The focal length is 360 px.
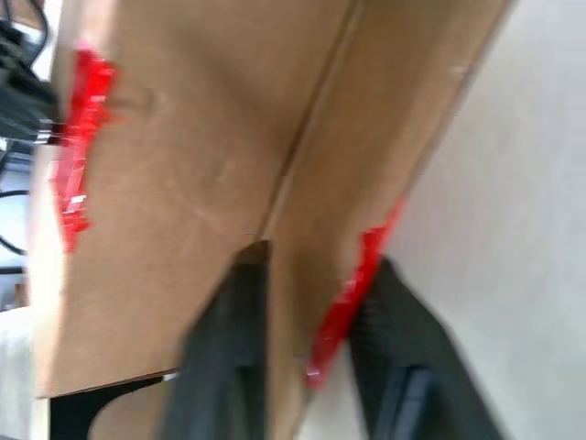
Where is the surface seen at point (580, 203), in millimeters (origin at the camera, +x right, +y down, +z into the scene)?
(60, -3, 74)

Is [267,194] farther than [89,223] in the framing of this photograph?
Yes

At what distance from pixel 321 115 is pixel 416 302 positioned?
5.9 centimetres

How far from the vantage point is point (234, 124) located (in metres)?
0.094

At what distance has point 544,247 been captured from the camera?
77 millimetres

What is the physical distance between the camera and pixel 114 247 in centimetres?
8.9

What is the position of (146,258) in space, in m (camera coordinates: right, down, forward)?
(-0.038, 0.011, 0.097)

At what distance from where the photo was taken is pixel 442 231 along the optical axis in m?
0.089

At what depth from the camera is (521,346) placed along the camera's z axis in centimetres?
7.8

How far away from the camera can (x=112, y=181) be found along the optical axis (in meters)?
0.078

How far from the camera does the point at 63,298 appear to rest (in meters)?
0.088

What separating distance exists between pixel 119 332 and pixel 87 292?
19 millimetres

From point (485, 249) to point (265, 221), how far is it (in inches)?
2.40

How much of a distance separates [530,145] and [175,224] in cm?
8.7

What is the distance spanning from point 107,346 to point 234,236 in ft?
0.160

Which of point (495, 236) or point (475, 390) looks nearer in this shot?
point (475, 390)

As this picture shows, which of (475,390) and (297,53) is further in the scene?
(297,53)

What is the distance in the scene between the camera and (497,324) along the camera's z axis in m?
0.082

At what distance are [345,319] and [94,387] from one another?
0.090 meters

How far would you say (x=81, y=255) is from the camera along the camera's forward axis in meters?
0.084

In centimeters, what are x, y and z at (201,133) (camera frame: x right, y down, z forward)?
(-2.1, -2.0, 8.8)
